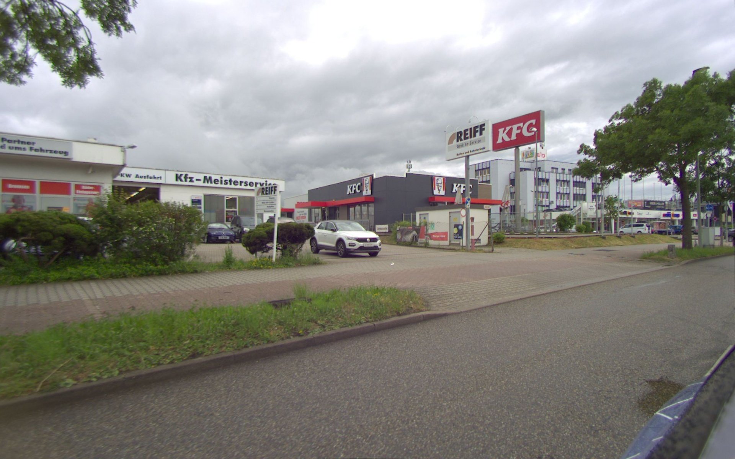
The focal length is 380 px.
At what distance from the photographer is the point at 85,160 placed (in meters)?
17.2

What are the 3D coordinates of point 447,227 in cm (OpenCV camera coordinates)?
(587, 12, 2621)

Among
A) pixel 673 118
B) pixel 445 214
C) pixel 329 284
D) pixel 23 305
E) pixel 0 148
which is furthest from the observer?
pixel 445 214

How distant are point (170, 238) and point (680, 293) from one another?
12288 millimetres

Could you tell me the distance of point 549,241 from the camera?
25017 mm

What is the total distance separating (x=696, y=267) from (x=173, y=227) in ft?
59.1

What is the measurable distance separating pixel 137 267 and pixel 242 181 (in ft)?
63.7

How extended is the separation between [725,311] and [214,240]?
865 inches

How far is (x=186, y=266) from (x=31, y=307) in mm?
4294

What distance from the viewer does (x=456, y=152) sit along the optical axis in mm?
20338

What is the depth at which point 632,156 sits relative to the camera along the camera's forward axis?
19183 mm

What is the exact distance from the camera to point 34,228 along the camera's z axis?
329 inches

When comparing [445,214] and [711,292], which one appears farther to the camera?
[445,214]

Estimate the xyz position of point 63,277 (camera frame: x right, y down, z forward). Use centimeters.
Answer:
(-668, 114, 849)

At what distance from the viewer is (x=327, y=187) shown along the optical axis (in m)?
46.4

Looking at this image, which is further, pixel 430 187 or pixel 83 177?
pixel 430 187

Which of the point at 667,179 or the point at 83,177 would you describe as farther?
the point at 83,177

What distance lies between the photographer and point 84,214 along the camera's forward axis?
9.49 meters

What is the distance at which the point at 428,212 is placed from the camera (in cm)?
2801

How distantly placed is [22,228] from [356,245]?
1003cm

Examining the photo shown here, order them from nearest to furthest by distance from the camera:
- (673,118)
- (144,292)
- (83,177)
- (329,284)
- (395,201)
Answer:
(144,292) → (329,284) → (673,118) → (83,177) → (395,201)

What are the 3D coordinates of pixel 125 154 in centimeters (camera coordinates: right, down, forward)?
(-1146, -328, 1837)

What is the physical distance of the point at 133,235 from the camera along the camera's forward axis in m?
9.60
